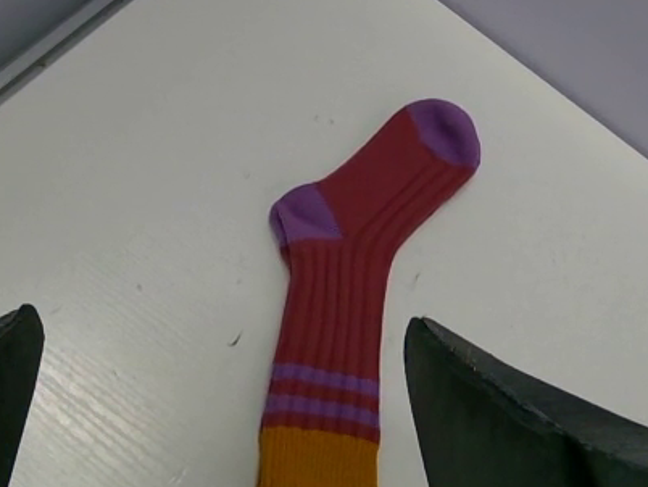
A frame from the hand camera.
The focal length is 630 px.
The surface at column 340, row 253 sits 44.2 centimeters from the camera.
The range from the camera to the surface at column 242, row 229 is 43.5 centimeters.
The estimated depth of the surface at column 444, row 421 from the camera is 12.3 centimeters.
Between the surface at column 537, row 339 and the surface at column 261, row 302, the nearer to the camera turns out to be the surface at column 261, row 302.
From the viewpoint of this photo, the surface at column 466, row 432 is 11.1 centimeters away.
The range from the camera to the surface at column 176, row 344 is 38.6 centimeters.
